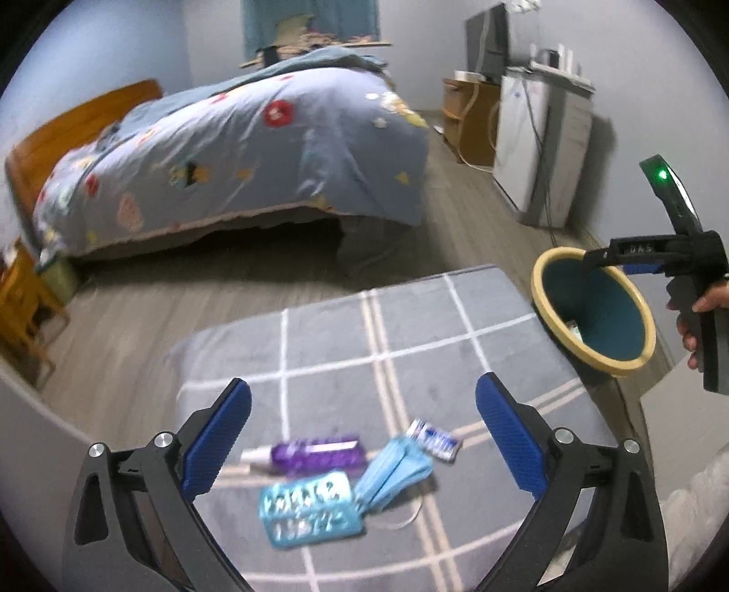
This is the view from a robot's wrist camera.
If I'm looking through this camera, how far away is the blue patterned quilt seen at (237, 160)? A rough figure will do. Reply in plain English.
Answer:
Measured from the camera, the blue patterned quilt seen at (237, 160) is 60 centimeters away.
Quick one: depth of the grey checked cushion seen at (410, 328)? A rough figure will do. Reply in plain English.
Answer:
In this image, the depth of the grey checked cushion seen at (410, 328) is roughly 37 centimeters.
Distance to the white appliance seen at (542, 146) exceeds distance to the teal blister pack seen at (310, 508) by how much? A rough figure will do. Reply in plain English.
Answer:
The camera's distance to the white appliance seen at (542, 146) is greater than its distance to the teal blister pack seen at (310, 508) by 50 centimeters.
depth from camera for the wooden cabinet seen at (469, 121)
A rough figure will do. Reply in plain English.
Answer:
The camera sees the wooden cabinet seen at (469, 121) at a depth of 121 centimeters.
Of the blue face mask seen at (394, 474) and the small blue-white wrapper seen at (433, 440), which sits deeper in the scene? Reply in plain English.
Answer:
Of the blue face mask seen at (394, 474) and the small blue-white wrapper seen at (433, 440), the one sitting further away is the small blue-white wrapper.
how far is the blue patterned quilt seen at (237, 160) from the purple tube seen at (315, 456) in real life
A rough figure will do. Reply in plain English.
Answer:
The segment joining the purple tube seen at (315, 456) and the blue patterned quilt seen at (237, 160) has a length of 69 centimeters.
